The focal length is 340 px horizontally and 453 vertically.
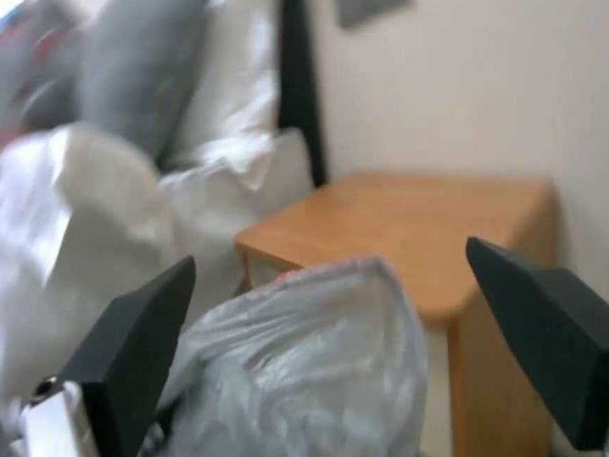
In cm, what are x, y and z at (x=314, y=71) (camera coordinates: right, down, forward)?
(2.5, -28.0, 79.9)

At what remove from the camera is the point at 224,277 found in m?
0.654

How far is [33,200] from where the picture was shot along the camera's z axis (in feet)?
1.295

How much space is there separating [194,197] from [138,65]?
211 millimetres

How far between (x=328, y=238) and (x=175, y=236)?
0.882 ft

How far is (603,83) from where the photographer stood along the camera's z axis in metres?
0.447

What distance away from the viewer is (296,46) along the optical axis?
77.1 centimetres

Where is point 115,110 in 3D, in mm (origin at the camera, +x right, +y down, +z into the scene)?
(-343, -161, 609)

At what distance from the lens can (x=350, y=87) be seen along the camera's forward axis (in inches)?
29.39

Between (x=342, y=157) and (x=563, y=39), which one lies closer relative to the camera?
(x=563, y=39)

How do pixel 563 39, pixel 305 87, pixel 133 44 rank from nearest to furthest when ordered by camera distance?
pixel 563 39 < pixel 133 44 < pixel 305 87

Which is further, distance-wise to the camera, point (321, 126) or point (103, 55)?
point (321, 126)

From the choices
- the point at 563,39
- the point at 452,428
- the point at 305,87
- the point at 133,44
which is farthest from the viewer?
the point at 305,87

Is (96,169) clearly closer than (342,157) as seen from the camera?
Yes

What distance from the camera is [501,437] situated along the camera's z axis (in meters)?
0.451

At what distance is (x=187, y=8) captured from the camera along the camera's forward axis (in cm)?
65.1

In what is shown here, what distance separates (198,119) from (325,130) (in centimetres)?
30.0

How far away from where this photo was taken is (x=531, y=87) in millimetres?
507

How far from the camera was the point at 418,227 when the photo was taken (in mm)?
474

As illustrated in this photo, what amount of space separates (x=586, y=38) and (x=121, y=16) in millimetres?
759

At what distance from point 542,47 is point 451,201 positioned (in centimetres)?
20.8

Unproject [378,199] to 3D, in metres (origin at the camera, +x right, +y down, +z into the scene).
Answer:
(0.132, -0.039, 0.603)

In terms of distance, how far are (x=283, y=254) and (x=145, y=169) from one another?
0.219 meters
